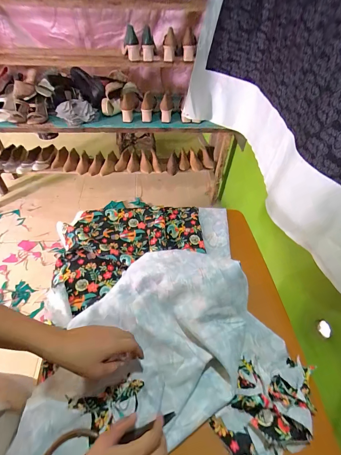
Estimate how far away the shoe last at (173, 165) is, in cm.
164.2
